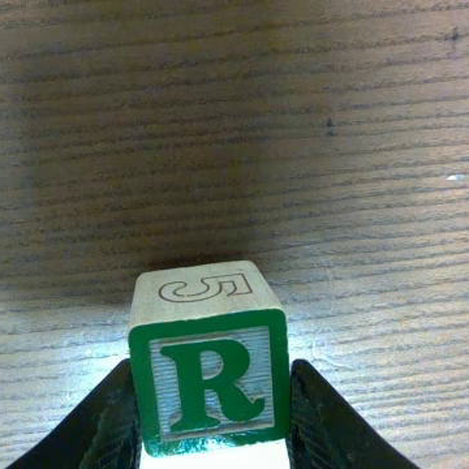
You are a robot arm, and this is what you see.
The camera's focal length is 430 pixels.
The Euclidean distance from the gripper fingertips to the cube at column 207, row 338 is 2.0 cm.
